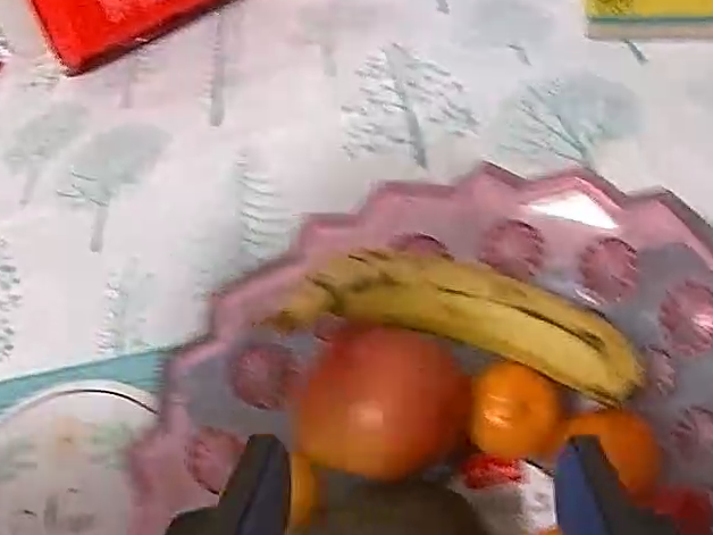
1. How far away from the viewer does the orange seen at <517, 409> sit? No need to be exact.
around 11 inches
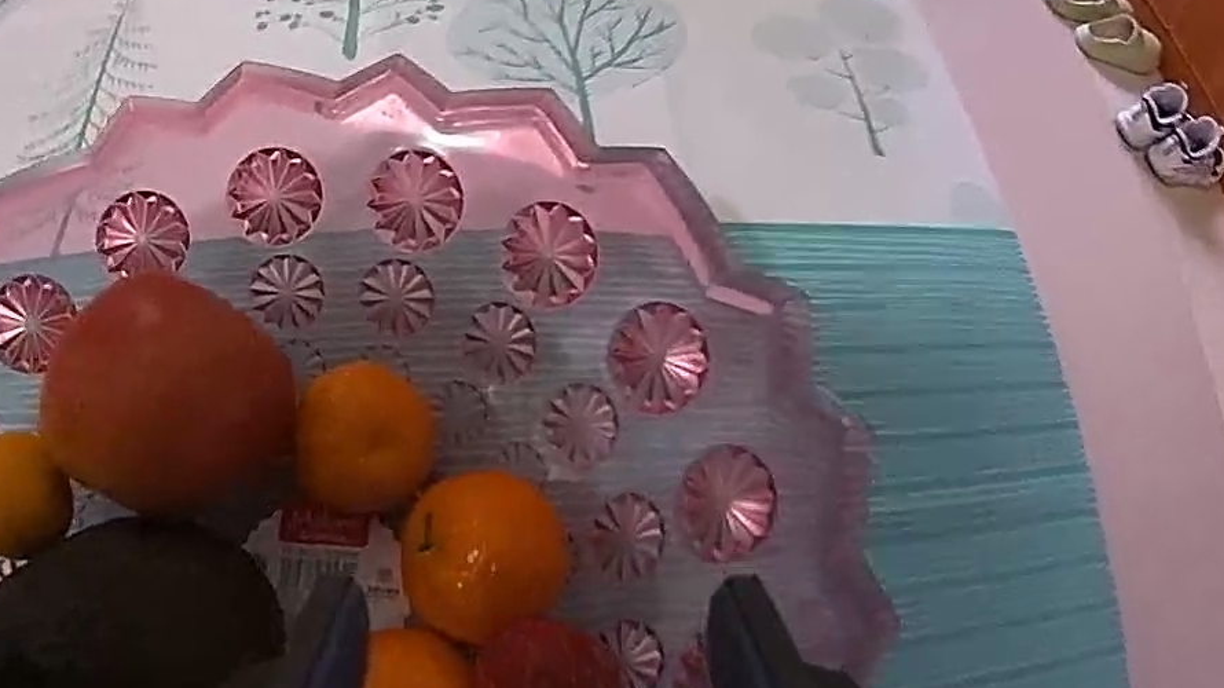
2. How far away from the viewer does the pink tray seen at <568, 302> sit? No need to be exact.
around 9 inches
